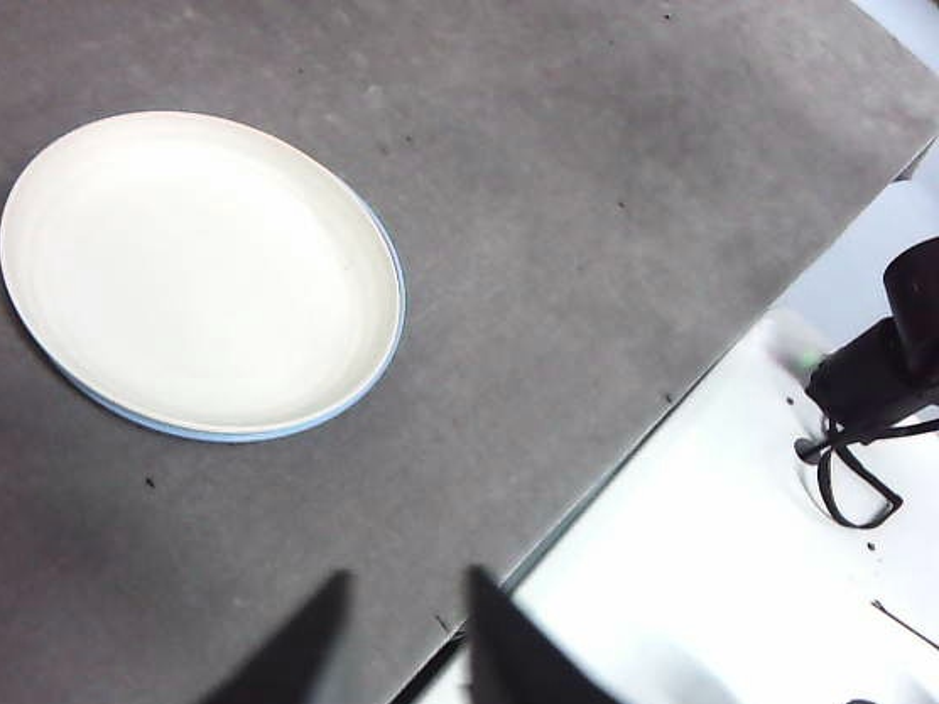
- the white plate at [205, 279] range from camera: 42.6 cm.
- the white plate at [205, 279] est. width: 21.4 cm.
